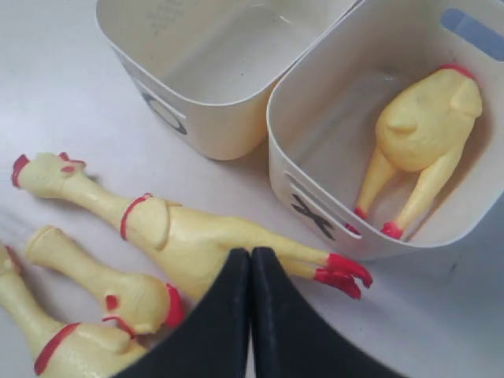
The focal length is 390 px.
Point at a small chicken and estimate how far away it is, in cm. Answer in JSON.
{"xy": [424, 127], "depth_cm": 36.2}
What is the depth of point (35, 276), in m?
0.396
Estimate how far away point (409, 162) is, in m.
0.378
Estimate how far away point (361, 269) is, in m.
0.317
